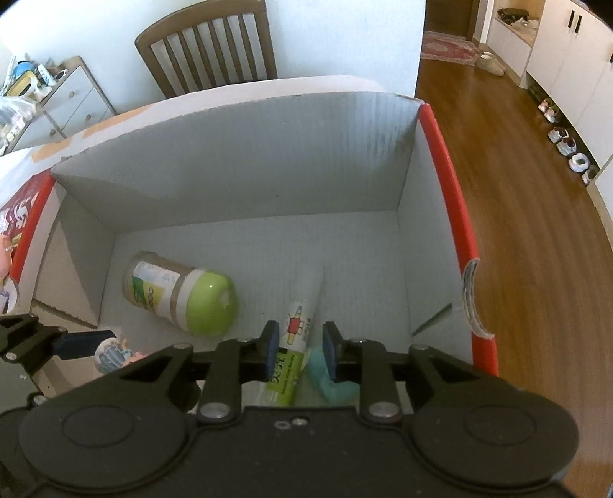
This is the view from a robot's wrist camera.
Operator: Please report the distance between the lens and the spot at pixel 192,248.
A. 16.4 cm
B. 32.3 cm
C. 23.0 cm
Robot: C
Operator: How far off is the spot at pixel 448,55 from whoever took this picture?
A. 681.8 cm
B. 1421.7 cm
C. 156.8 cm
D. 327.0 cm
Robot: C
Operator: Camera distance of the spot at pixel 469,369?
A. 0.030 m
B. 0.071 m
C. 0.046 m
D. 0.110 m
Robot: B
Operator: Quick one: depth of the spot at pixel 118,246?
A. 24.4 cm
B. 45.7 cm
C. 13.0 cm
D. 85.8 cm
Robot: A
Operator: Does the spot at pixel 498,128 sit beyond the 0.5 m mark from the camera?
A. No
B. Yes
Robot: B
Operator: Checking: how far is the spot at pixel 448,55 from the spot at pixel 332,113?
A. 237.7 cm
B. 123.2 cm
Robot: A
